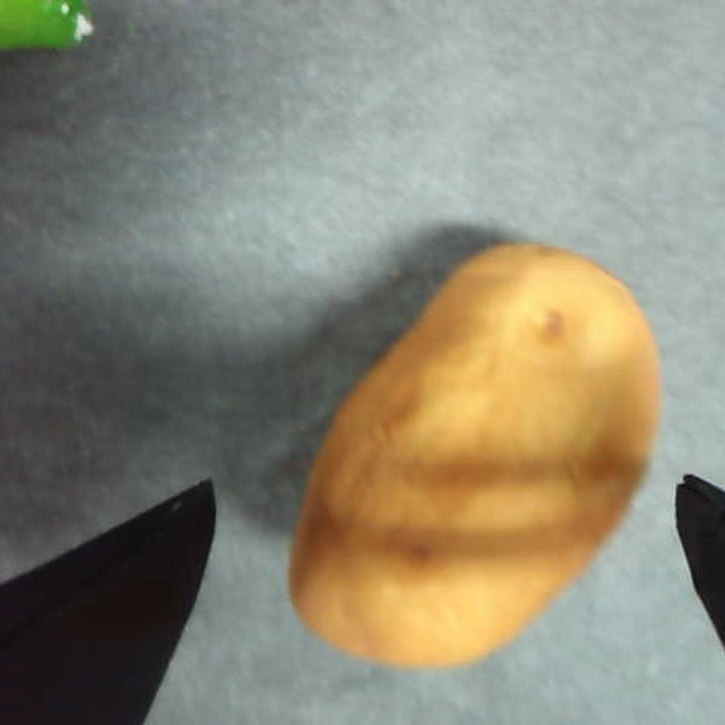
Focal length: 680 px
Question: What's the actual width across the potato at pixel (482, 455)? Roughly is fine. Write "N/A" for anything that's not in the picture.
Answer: 6 centimeters

